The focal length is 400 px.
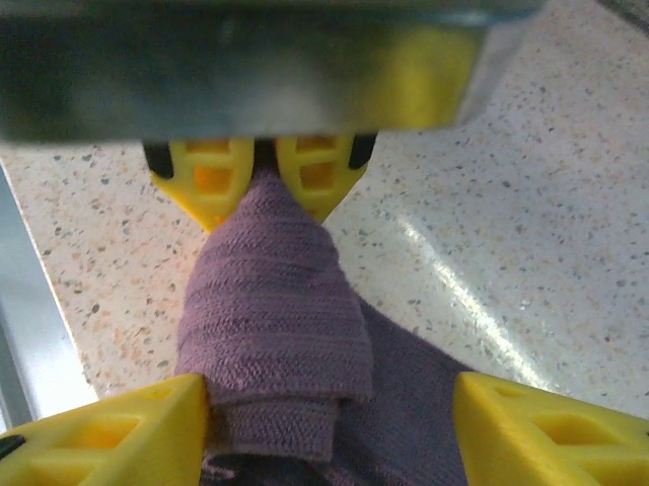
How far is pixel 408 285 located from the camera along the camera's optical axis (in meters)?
0.159

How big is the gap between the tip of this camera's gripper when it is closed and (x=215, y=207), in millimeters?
57

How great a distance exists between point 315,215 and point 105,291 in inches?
3.52

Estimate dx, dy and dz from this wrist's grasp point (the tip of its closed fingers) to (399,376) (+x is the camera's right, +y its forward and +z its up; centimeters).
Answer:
(2.3, 3.9, -0.9)

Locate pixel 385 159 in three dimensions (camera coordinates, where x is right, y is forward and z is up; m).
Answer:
(0.028, 0.188, 0.041)

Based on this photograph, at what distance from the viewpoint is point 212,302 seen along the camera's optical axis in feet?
0.305

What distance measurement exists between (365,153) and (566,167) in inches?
5.43

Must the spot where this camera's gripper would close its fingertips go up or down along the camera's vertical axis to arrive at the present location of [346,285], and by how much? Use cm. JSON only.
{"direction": "up", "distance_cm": 2.4}

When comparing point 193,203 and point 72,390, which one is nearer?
point 193,203

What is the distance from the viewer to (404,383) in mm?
131

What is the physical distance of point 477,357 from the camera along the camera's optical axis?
0.147 m

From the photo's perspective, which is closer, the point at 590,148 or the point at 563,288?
the point at 563,288

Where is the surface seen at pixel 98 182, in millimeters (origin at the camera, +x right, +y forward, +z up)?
(-99, 171, 28)

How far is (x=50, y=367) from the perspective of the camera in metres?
0.149

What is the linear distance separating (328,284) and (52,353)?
121mm

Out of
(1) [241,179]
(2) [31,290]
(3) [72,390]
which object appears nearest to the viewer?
(1) [241,179]

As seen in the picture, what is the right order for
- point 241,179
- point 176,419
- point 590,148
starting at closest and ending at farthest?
point 176,419 → point 241,179 → point 590,148

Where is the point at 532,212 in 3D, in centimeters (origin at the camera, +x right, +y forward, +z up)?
(9.4, 17.9, 1.6)

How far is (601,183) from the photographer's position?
7.46 inches

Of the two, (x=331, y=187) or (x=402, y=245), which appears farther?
(x=402, y=245)

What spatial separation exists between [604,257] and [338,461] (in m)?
0.142

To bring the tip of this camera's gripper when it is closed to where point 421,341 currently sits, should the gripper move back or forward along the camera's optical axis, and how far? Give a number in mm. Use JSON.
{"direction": "forward", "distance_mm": 51}

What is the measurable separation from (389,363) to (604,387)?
0.083m

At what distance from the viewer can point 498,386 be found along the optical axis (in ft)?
0.267

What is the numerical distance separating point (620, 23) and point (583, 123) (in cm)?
10.2

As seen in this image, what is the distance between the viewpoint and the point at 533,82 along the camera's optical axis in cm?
22.0

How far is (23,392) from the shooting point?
5.76 inches
